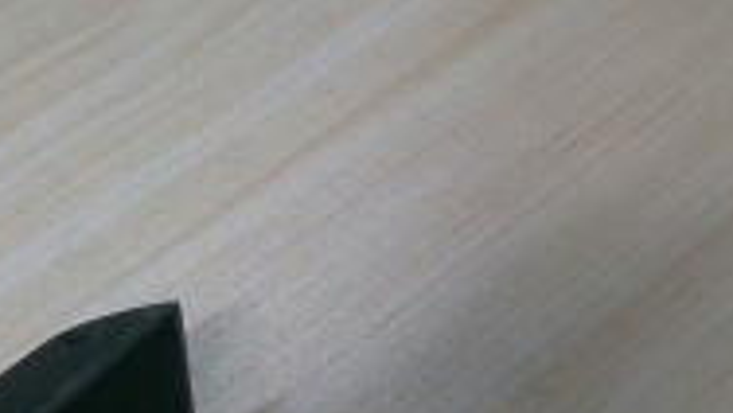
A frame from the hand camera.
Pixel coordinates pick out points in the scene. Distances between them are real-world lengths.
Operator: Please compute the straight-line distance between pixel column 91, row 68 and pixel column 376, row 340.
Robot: 6.4 centimeters
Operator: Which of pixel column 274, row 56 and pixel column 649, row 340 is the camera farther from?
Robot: pixel column 274, row 56
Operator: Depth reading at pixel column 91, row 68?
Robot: 13.8 centimeters
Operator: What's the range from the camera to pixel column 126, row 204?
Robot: 12.4 centimeters
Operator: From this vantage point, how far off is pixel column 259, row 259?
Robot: 11.7 centimeters
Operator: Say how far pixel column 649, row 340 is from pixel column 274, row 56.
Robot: 7.0 centimeters
